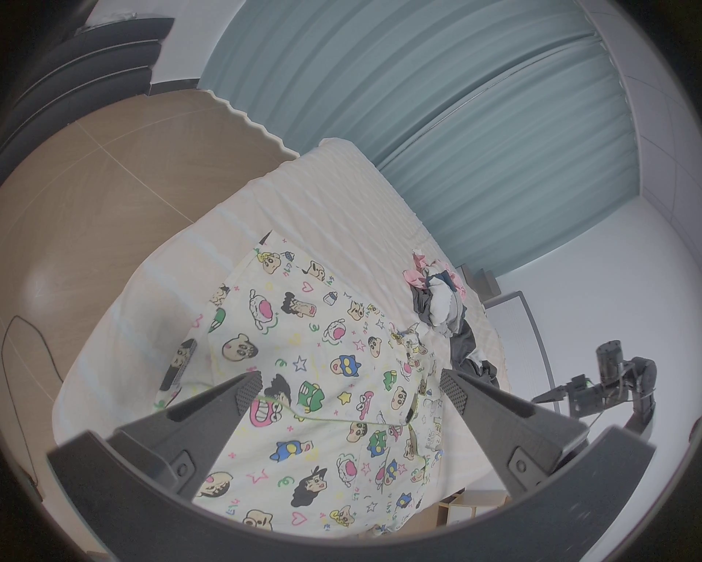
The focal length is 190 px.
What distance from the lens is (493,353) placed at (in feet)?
3.449

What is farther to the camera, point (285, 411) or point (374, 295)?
point (374, 295)

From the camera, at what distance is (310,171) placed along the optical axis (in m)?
0.532

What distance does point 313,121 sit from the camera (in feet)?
3.619

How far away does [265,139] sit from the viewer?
3.766ft

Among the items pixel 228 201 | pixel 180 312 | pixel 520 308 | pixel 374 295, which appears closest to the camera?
pixel 180 312

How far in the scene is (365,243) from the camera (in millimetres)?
560

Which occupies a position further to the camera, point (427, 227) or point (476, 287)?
point (476, 287)

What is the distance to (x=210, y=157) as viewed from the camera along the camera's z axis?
2.468 feet

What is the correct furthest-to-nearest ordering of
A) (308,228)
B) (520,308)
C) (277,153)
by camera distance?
(520,308) > (277,153) > (308,228)

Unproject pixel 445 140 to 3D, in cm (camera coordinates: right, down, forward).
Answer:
(64.9, -96.7, 103.3)

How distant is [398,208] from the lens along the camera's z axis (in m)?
0.993

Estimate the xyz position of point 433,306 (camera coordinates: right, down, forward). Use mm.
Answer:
(272, 83, 596)

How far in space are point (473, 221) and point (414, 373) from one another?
60.94 inches

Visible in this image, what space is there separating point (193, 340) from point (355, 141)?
1.474 metres

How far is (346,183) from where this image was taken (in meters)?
0.664

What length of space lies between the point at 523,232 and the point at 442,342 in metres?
1.620

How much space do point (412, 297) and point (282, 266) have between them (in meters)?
0.463

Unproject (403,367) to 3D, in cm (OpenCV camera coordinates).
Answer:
(12.3, 20.5, 41.6)

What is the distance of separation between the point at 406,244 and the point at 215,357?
2.586 feet

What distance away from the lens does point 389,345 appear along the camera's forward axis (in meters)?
0.420

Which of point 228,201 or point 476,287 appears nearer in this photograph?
point 228,201

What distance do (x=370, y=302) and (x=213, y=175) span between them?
97.4cm
